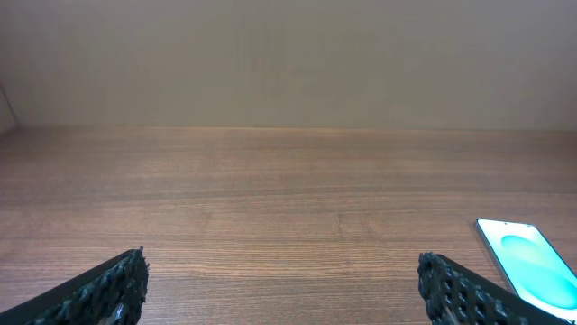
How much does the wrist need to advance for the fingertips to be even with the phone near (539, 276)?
approx. 5.7 inches
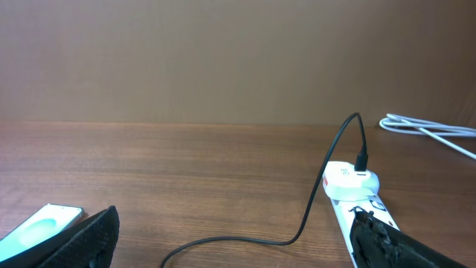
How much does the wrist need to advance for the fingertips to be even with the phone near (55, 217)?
approx. 7.3 inches
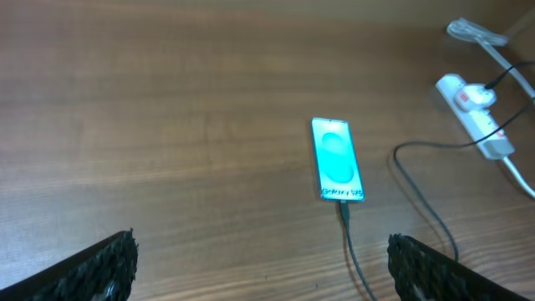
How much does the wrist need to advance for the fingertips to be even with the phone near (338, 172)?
approx. 11.4 inches
